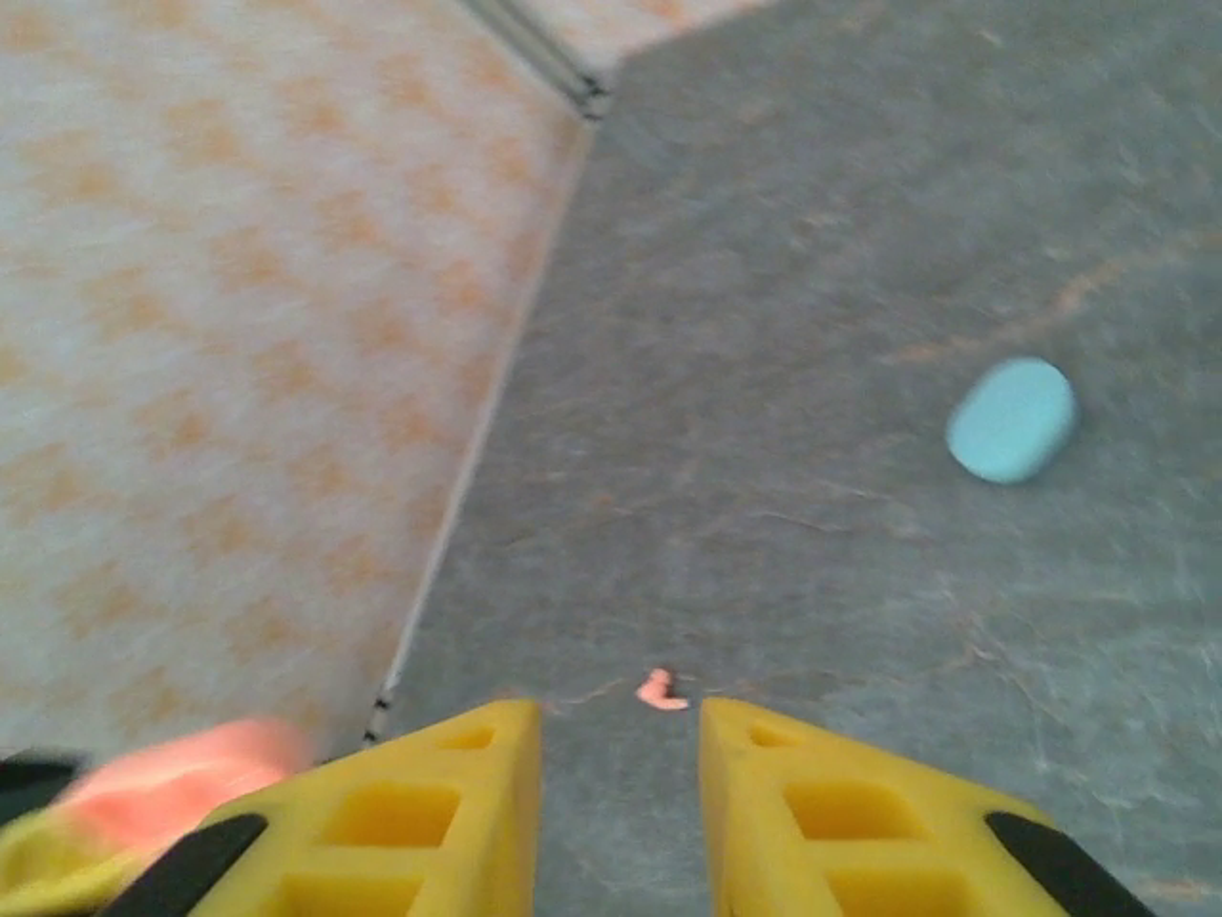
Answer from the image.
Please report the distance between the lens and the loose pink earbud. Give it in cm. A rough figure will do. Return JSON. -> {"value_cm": 45}
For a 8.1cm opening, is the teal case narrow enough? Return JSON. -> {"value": true}
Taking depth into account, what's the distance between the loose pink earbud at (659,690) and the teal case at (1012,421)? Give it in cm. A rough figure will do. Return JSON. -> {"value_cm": 25}
